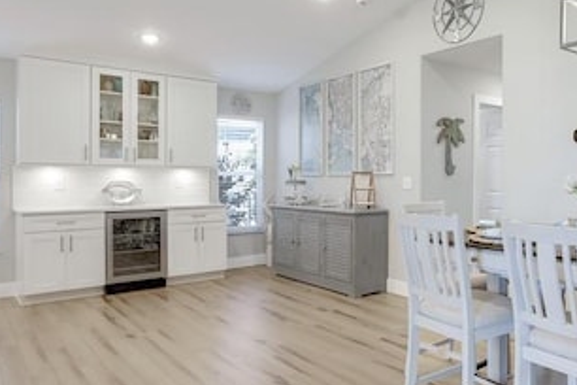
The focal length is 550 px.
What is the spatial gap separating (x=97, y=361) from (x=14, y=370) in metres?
0.45

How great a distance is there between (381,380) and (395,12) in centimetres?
347

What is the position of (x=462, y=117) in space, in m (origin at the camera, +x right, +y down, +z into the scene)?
(1.75, -0.75, 5.24)

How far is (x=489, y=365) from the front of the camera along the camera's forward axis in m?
2.73

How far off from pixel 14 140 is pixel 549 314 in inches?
215

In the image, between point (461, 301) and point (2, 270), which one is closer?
point (461, 301)

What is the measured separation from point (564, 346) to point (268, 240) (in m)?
5.53

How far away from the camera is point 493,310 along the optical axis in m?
2.42

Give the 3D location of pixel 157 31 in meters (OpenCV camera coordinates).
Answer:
(-1.18, -1.53, 5.47)

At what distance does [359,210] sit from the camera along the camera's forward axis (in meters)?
5.27

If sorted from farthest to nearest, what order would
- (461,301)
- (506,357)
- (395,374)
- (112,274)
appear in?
(112,274)
(395,374)
(506,357)
(461,301)

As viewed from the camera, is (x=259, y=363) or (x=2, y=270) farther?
(x=2, y=270)

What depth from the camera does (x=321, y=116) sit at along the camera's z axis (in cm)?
631

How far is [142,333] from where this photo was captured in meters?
4.47

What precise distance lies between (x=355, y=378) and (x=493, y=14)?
2946 mm

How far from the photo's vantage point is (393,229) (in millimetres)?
5409

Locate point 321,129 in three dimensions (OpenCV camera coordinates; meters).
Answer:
(0.41, -0.73, 6.32)

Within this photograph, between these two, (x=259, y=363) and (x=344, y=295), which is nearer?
(x=259, y=363)

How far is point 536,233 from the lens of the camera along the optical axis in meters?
1.81

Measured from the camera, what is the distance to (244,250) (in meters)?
7.23

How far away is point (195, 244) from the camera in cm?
626

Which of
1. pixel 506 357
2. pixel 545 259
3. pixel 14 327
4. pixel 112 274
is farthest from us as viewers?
pixel 112 274

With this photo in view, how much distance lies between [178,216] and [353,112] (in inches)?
84.4
